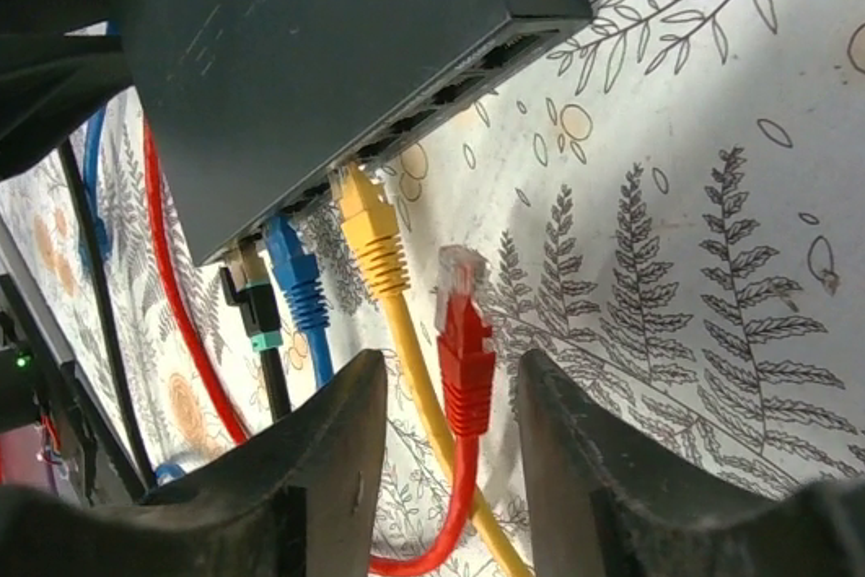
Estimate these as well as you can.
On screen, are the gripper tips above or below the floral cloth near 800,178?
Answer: below
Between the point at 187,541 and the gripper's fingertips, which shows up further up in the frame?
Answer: the gripper's fingertips
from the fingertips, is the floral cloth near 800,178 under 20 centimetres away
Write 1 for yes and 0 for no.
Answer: 1
